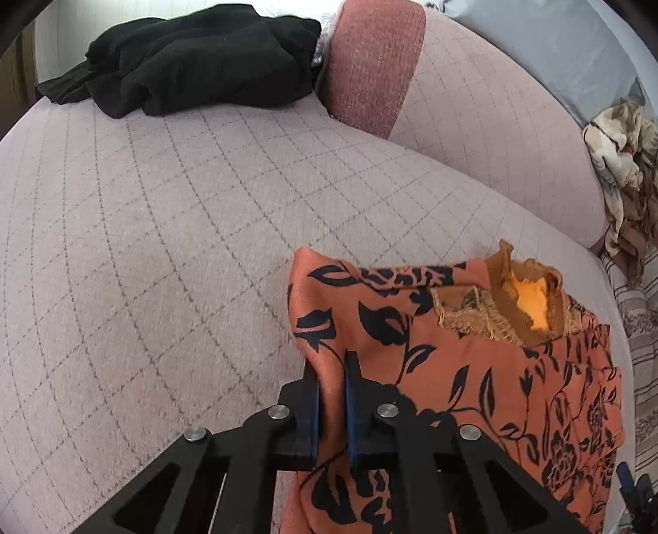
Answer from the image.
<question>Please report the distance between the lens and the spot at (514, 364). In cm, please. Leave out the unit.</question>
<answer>14.8</answer>
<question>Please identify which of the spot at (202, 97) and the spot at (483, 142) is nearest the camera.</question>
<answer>spot at (202, 97)</answer>
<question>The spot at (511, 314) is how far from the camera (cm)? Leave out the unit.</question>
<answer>17.8</answer>
